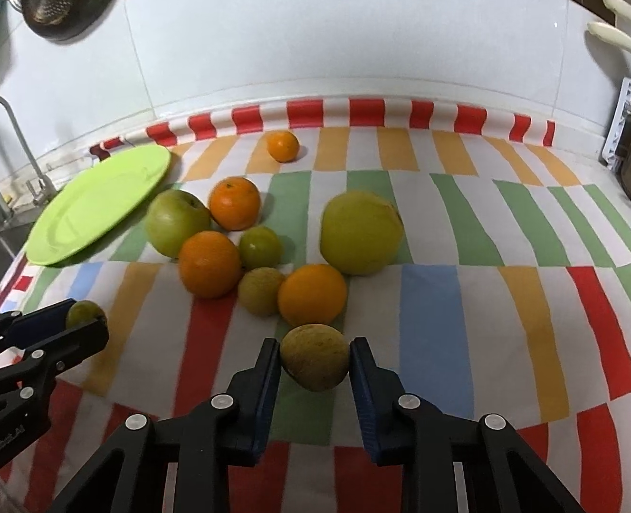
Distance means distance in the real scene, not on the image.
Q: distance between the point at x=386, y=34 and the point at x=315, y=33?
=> 8.3 cm
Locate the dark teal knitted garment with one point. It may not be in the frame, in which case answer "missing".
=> missing
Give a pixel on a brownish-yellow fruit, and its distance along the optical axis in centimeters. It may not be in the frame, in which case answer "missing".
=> x=315, y=357, 10.5 cm
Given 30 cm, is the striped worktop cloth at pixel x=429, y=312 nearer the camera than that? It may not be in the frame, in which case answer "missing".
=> Yes
